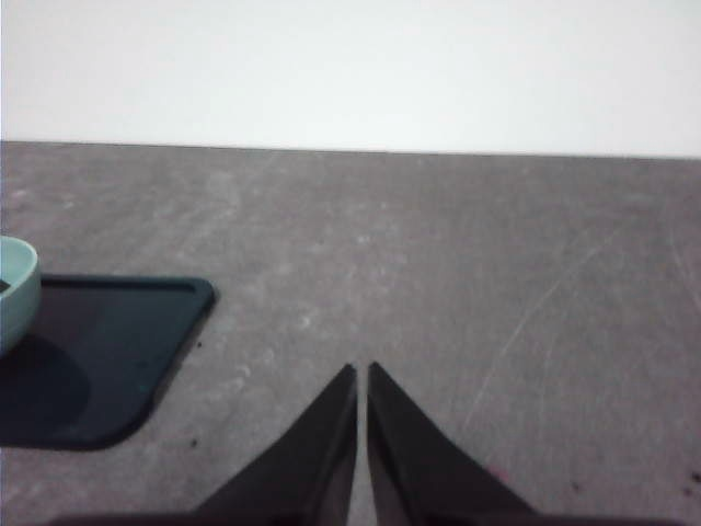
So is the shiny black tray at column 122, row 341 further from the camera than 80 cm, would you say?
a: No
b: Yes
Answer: a: No
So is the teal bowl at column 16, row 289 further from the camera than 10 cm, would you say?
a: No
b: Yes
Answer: b: Yes
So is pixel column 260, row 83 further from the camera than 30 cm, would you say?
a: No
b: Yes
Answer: b: Yes
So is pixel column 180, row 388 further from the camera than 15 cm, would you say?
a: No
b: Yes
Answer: b: Yes
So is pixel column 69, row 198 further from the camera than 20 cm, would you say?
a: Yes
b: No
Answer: a: Yes
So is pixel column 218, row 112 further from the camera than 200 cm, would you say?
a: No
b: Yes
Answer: a: No
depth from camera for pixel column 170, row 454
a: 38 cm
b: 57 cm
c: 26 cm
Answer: c: 26 cm
